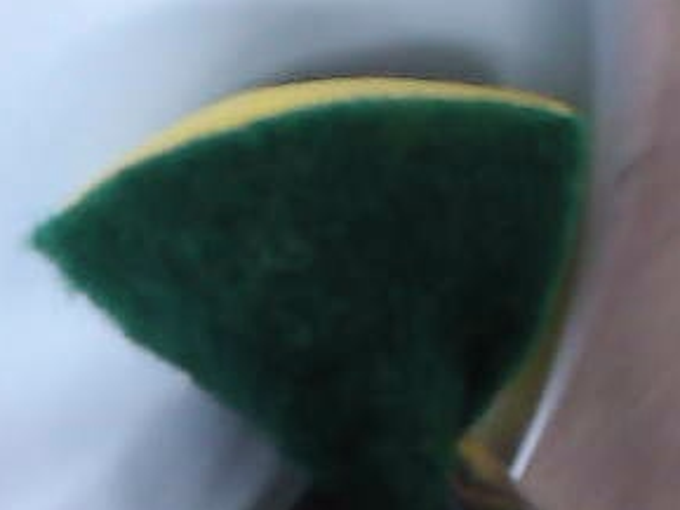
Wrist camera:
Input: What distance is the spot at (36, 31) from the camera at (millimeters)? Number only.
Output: 214
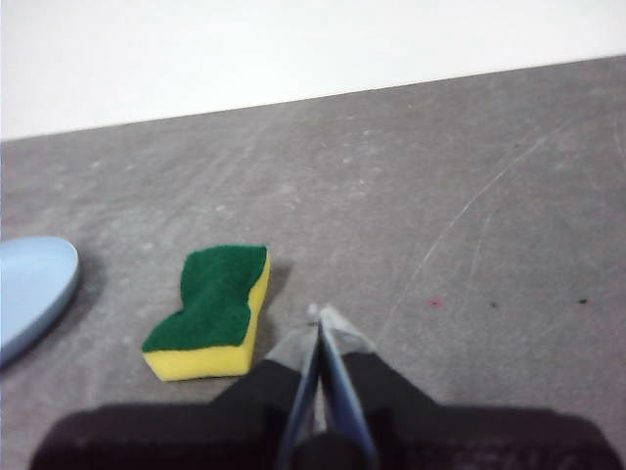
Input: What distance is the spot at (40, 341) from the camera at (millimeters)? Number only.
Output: 350
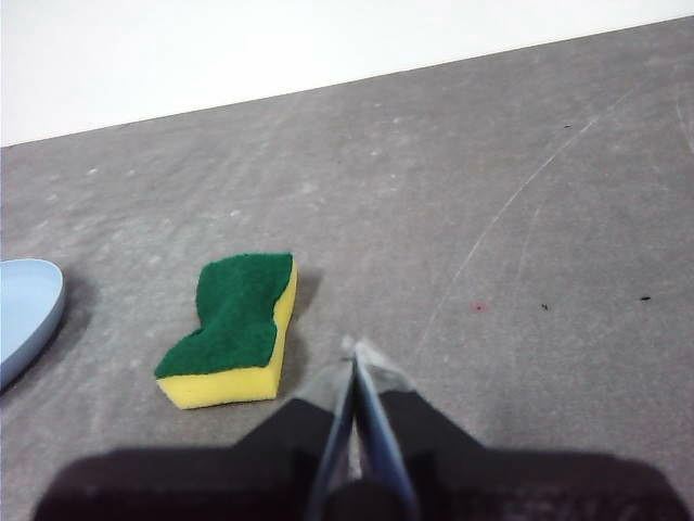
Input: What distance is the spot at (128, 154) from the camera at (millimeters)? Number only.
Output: 705
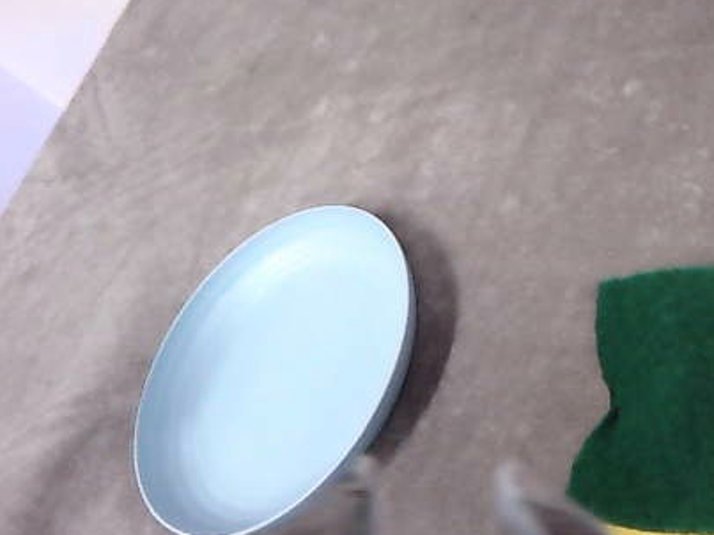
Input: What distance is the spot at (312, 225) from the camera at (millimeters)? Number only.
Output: 490
